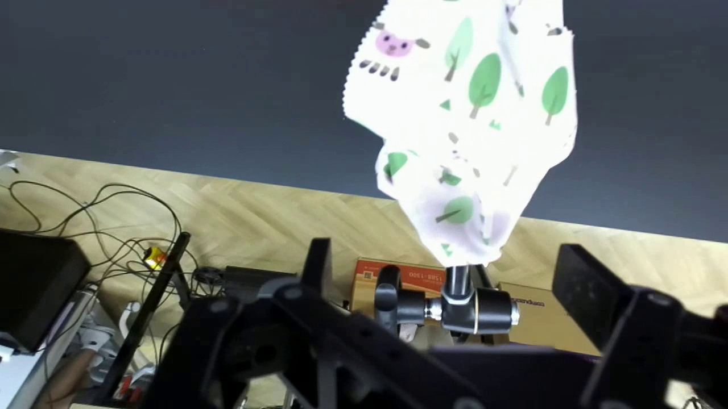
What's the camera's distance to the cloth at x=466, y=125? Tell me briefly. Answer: I'd say 6.4 inches.
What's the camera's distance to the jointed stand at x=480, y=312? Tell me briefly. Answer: I'd say 13.7 inches.
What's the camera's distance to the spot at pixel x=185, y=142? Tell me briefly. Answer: I'd say 21.4 inches.
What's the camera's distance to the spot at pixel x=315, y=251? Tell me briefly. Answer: I'd say 5.6 inches.
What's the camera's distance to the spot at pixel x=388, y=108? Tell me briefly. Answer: I'd say 6.7 inches.
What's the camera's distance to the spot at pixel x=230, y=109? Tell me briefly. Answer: I'd say 19.7 inches.
